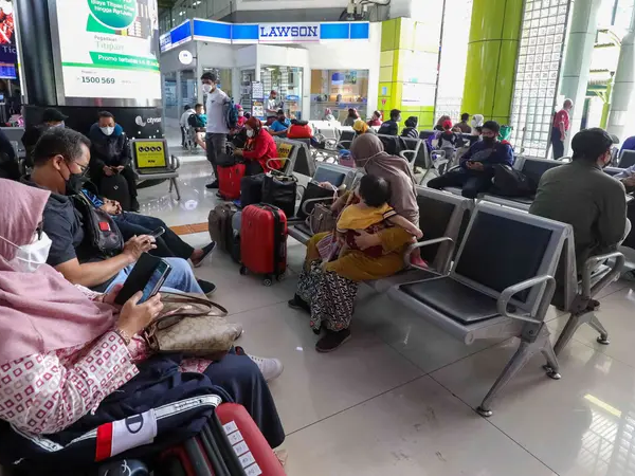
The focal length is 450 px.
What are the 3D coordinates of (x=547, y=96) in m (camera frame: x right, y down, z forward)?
(4.63, -2.85, 9.19)

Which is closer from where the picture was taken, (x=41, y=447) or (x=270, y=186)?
(x=41, y=447)

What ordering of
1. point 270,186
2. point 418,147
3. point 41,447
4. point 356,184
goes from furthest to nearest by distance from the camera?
point 418,147 > point 270,186 > point 356,184 > point 41,447

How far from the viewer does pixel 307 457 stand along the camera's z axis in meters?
1.95

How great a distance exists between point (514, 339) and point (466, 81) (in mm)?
8644

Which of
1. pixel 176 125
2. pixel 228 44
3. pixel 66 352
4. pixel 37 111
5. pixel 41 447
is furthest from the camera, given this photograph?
pixel 176 125

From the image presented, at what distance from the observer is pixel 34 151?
226 centimetres

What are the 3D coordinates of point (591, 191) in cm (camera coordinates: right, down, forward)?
(160, -27, 268)

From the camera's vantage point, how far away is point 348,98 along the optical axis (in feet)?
57.0

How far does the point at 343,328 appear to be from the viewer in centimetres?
281

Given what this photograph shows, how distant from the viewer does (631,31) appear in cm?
1284

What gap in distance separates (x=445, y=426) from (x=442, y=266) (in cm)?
102

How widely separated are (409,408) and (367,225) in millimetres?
1045

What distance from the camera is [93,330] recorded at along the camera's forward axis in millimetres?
1450

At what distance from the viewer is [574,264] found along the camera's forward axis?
247cm

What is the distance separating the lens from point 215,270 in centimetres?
398

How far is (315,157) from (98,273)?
26.5 ft

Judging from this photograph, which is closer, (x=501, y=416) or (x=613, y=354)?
(x=501, y=416)

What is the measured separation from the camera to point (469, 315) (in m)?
2.26

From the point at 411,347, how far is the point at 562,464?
1.06 metres

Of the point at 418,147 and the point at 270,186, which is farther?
the point at 418,147

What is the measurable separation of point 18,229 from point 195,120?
10820mm

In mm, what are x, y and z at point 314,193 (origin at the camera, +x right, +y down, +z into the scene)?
(-26, -406, 4082)
